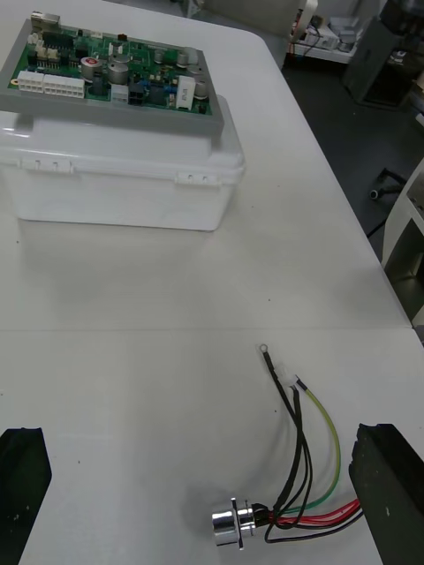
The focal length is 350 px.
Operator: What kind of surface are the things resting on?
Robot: They are on a smooth white tabletop.
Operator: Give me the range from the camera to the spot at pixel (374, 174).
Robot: 2014 millimetres
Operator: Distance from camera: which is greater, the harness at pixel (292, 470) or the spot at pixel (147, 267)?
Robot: the spot at pixel (147, 267)
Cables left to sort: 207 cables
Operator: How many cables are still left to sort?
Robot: There are 207 cables left to sort.
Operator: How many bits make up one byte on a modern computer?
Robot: Eight bits
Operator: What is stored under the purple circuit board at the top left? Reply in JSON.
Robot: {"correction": "The circuit board is green, not purple.", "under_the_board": "a white plastic box with a lid"}
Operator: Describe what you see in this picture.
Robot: A green circuit board in a grey tray or frame rests on a white plastic box at the back of a white table. Nearer the camera, a bundle of black, red and green wires is attached to a shiny round metal connector. Two dark gripper fingers show at the lower left and right edges, and some dark equipment is visible beyond the table.
